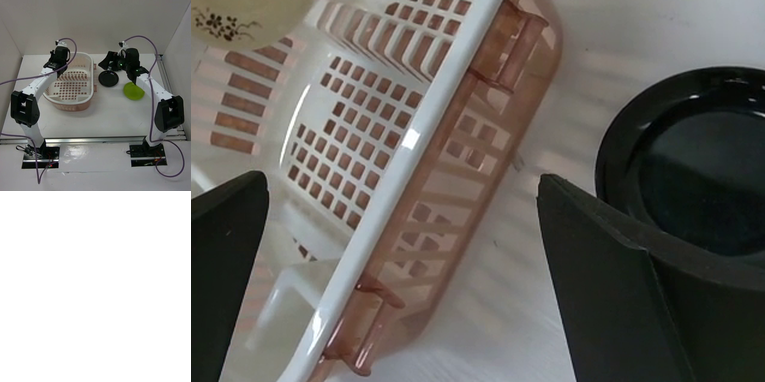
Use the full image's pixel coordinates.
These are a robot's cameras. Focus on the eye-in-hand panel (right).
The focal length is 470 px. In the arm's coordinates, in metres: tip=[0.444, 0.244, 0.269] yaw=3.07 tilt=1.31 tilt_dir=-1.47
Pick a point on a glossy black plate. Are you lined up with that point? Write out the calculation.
Glossy black plate: pixel (709, 187)
Spot straight below the gripper: (600, 257)
Offset right in the image ≈ 0.078 m
Offset up in the image ≈ 0.039 m
Image right, in the arm's axes = (cos(yaw), sin(yaw)) = (cos(3.07), sin(3.07)) = (-0.997, 0.072)
Image up, in the arm's axes = (-sin(yaw), cos(yaw)) = (-0.072, -0.997)
Move = offset right · image right + offset up · image up = 0.078 · (-0.997, 0.072) + 0.039 · (-0.072, -0.997) = (-0.081, -0.033) m
New position = tip + move = (0.444, 0.244) + (-0.081, -0.033) = (0.363, 0.211) m
Length of the move = √((-0.081)² + (-0.033)²) = 0.087 m
Lined up (within 0.02 m)? 0.087 ≥ 0.02, so no
